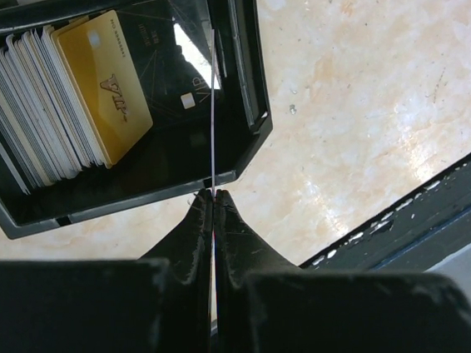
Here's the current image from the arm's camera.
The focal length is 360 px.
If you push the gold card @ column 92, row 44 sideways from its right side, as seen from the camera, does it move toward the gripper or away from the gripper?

away from the gripper

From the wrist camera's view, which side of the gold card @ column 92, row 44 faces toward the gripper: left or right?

right

